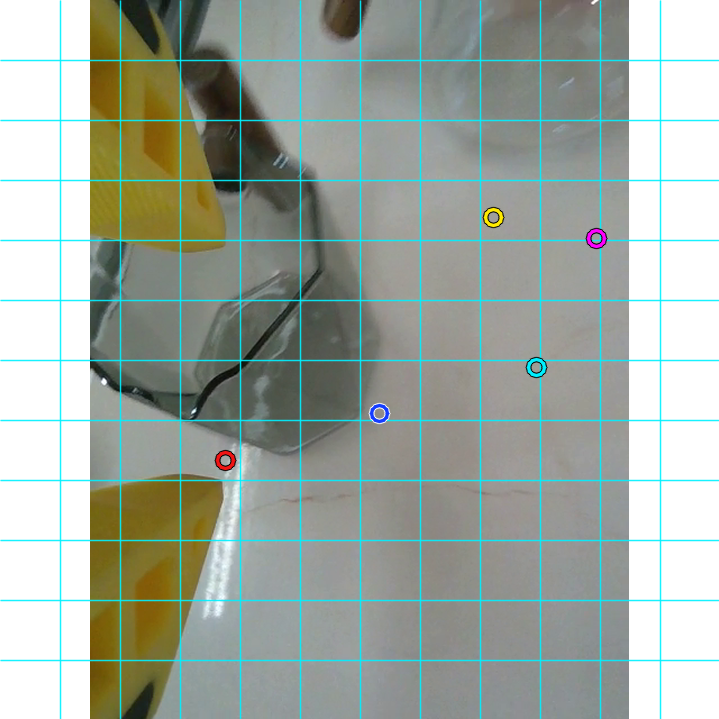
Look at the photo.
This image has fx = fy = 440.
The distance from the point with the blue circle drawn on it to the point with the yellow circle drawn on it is 11.2 cm.
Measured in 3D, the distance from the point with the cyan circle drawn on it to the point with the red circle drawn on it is 14.3 cm.
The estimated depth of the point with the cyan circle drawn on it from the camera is 19.0 cm.
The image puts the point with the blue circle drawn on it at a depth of 19.4 cm.
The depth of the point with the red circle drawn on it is 19.8 cm.
